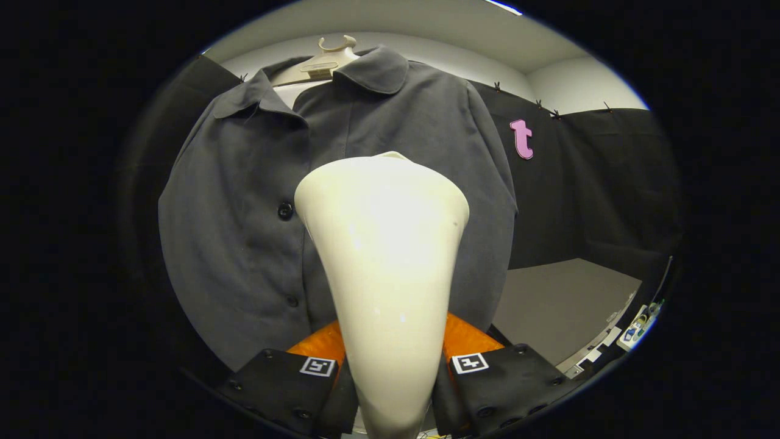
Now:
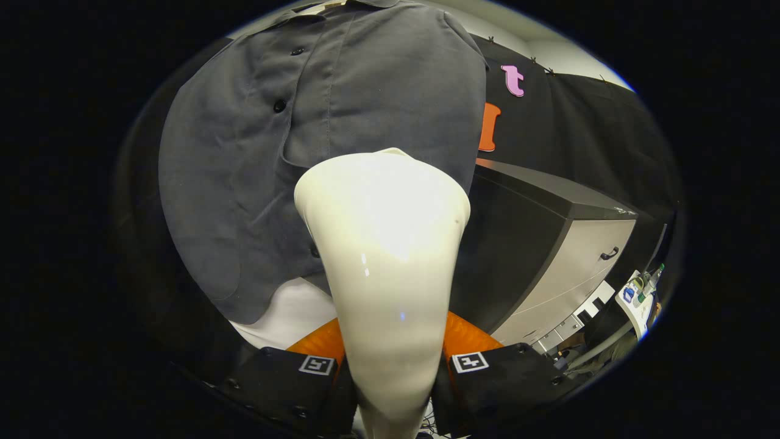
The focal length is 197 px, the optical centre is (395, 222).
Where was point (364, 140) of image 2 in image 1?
hidden
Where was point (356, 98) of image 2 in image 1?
hidden
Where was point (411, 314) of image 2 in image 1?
moved
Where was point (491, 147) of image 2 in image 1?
hidden
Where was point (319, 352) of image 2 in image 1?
on the gripper
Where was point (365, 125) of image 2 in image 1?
hidden
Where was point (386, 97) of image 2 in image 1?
hidden
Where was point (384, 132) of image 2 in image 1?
hidden
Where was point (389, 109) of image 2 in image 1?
hidden
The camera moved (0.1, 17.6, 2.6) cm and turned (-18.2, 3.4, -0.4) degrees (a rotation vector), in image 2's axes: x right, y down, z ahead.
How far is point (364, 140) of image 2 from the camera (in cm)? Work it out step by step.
In image 1: hidden, so can't triangulate
Depth ≈ 19.6 cm
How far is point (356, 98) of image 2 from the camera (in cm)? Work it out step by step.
In image 1: hidden, so can't triangulate
Depth ≈ 17.5 cm
